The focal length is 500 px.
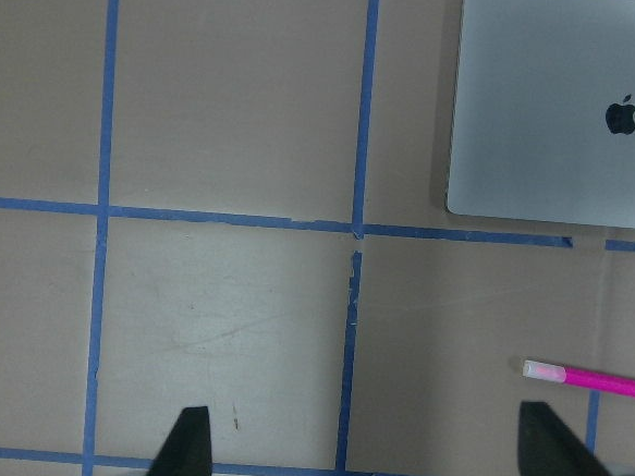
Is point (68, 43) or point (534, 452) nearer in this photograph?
point (534, 452)

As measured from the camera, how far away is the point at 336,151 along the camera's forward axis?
47.1cm

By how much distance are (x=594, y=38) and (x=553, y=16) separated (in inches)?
1.69

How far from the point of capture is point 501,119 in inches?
18.32

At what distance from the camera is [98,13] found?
1.516 ft

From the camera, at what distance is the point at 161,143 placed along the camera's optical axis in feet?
1.539

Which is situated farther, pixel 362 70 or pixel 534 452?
pixel 362 70

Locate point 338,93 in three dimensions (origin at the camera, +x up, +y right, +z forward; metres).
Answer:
(0.135, 0.019, 0.467)

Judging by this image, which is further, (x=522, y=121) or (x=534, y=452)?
(x=522, y=121)

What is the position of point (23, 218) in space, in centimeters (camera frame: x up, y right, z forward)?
(1.8, -27.4, 47.3)

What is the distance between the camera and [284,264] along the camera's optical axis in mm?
476

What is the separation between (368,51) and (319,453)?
0.384 meters

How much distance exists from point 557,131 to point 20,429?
0.581m

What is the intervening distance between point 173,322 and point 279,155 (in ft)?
0.613

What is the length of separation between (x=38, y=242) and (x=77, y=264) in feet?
0.136

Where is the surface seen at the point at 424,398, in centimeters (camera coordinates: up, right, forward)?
(-15.4, 10.3, 48.5)

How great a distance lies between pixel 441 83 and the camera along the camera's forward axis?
0.467m

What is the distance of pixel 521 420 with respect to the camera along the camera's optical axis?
14.3 centimetres

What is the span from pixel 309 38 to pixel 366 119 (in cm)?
9.1

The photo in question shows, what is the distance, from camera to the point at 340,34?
46.4 cm

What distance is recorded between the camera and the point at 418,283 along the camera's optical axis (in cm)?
47.8
